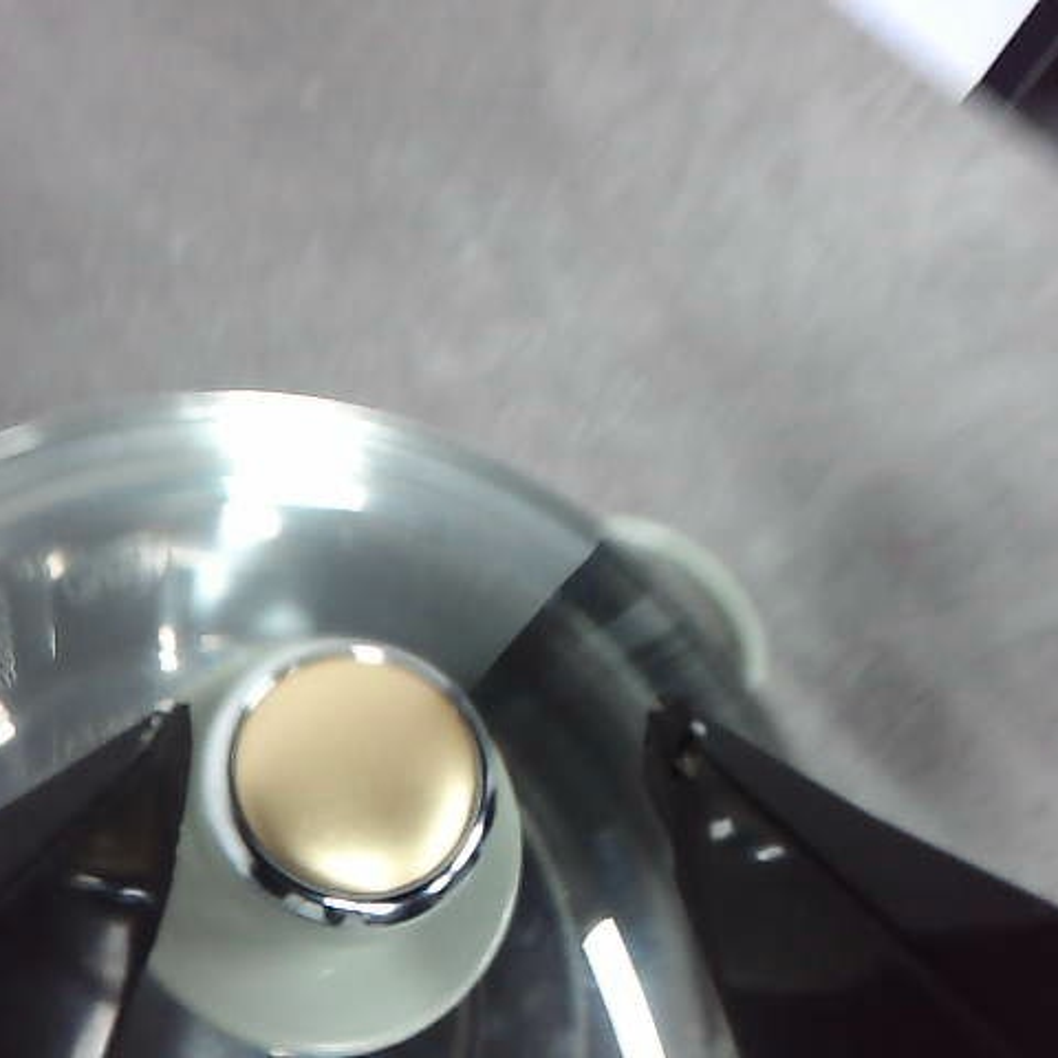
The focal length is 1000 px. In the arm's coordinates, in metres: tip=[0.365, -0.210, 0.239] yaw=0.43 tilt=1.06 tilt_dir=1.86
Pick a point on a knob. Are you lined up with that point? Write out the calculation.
Knob: at (358, 776)
Spot straight below the gripper: (379, 818)
Gap right in the image ≈ -0.003 m
Gap up in the image ≈ 0.007 m
Image right, in the arm's axes = (cos(yaw), sin(yaw)) = (cos(0.43), sin(0.43)) = (0.909, 0.417)
Image up, in the arm's axes = (-sin(yaw), cos(yaw)) = (-0.417, 0.909)
Move = gap right × image right + gap up × image up = -0.003 × (0.909, 0.417) + 0.007 × (-0.417, 0.909) = (-0.006, 0.005) m
Target = tip + move = (0.365, -0.210) + (-0.006, 0.005) = (0.359, -0.205) m
Distance to move = √((-0.006)² + 0.005²) = 0.008 m
Lined up (within 0.02 m)? 0.008 < 0.02, so yes
